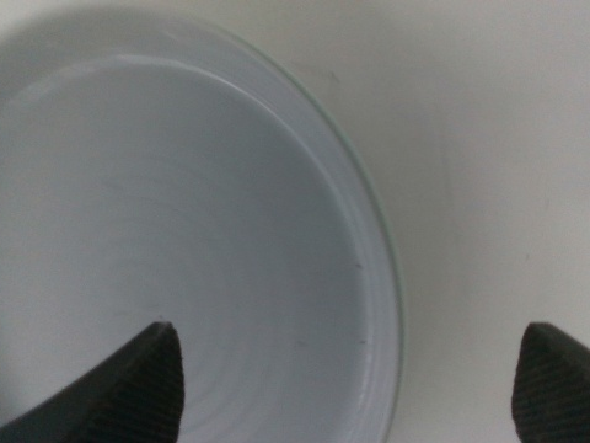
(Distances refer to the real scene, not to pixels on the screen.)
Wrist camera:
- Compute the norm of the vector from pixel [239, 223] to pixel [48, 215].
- 7.5 cm
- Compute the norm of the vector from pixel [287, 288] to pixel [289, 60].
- 7.1 cm
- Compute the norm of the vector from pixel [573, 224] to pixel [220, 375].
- 11.9 cm
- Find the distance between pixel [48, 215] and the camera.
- 20.5 cm
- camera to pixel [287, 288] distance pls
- 17.7 cm
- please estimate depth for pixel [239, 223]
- 18.0 cm
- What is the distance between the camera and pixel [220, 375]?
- 18.7 cm
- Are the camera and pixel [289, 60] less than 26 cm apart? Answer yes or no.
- yes
